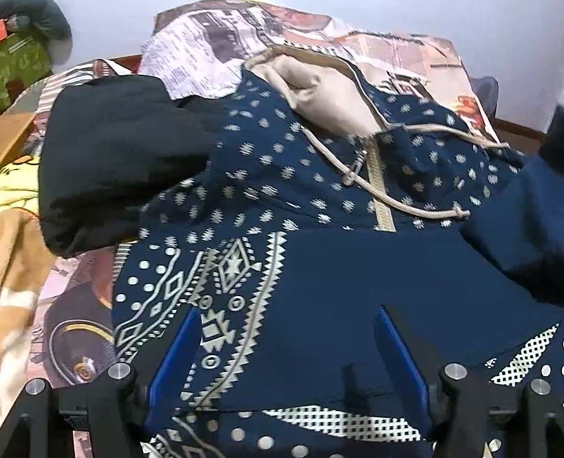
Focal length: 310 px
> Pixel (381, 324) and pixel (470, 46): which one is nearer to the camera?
pixel (381, 324)
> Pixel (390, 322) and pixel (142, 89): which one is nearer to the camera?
pixel (390, 322)
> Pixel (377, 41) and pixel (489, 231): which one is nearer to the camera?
pixel (489, 231)
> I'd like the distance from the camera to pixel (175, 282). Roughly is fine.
approximately 25 cm
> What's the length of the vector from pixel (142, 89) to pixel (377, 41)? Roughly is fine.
approximately 51 cm
